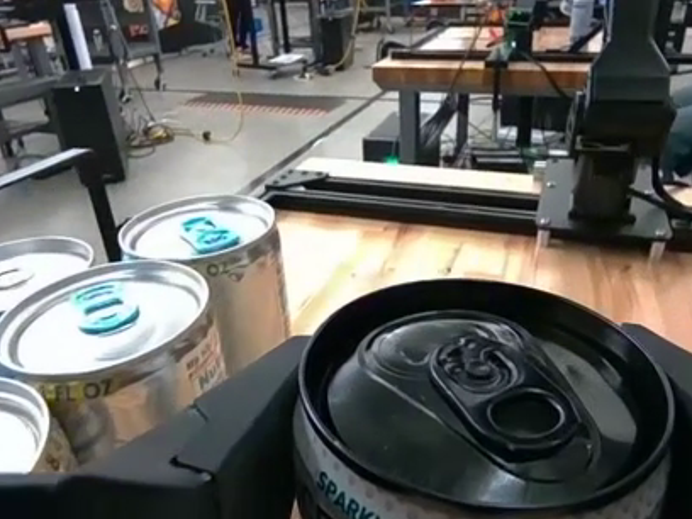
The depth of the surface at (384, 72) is one hundred fifty-eight centimetres.
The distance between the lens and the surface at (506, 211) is fifty-nine centimetres.
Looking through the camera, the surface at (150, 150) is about three hundred eighty-five centimetres away.
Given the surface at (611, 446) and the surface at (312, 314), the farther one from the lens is the surface at (312, 314).
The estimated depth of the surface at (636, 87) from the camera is forty-six centimetres.
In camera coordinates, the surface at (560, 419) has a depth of seven centimetres.
